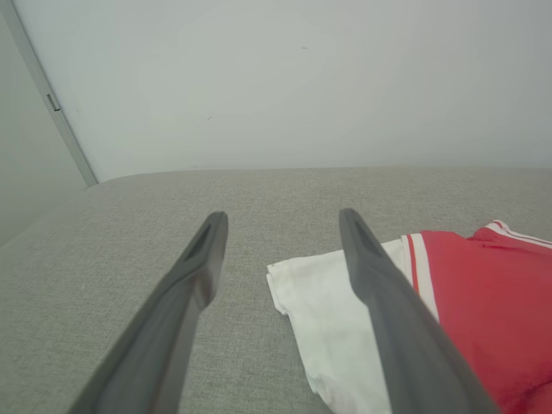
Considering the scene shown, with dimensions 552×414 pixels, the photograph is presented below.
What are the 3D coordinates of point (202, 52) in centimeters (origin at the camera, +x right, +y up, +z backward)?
(-14.1, 29.4, -53.2)

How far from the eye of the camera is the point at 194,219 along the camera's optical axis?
336 mm

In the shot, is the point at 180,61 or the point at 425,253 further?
the point at 180,61

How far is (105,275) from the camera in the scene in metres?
0.275

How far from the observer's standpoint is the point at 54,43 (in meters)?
0.573

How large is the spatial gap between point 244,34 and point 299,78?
0.126 meters

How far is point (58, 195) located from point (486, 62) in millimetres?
917

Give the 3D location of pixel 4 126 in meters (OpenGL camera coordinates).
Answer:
(-0.518, 0.154, -0.544)

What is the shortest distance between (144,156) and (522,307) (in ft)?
2.400

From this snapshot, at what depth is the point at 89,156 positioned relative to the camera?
72.2 cm

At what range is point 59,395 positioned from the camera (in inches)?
7.41

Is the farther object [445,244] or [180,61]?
[180,61]

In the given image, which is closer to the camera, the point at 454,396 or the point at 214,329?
the point at 454,396

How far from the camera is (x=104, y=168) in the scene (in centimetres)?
73.4

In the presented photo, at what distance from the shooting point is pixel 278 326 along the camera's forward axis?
206 mm

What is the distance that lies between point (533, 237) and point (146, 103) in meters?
0.686

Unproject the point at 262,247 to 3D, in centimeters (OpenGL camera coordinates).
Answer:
(-1.3, -3.9, -27.8)

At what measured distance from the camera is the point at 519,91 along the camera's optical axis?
45.9 cm

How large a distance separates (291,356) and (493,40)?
576 mm

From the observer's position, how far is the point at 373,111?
53.1 cm

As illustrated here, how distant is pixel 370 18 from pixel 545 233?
0.414 meters

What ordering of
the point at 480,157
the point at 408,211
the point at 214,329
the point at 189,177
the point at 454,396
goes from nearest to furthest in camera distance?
the point at 454,396
the point at 214,329
the point at 408,211
the point at 189,177
the point at 480,157

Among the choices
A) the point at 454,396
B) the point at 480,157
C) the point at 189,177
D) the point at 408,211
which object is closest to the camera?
the point at 454,396
